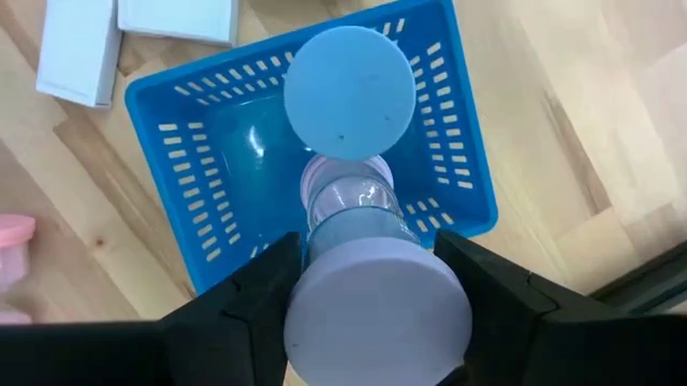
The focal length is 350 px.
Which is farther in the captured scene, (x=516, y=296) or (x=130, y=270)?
(x=130, y=270)

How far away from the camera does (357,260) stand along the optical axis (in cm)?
7.5

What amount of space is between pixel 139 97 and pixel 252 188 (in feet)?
0.274

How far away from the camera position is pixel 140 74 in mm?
211

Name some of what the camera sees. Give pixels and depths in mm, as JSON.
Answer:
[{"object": "blue bin", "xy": [209, 161], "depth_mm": 204}, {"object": "blue-capped sand timer", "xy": [346, 198], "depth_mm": 124}]

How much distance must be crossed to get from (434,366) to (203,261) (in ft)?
0.411

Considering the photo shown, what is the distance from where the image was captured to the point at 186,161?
0.181m

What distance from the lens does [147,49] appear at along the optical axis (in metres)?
0.209

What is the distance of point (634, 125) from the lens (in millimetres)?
217

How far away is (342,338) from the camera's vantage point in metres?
0.081

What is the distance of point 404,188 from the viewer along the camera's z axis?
0.223m

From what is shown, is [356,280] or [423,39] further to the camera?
[423,39]

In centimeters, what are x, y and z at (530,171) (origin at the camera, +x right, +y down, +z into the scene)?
(12.0, -1.2, 22.2)

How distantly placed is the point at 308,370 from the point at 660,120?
10.28 inches

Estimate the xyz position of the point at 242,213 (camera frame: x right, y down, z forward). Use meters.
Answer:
(-0.063, 0.015, 0.223)

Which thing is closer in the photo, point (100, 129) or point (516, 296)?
point (516, 296)

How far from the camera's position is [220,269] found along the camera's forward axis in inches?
7.14

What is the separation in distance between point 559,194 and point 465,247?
171 millimetres
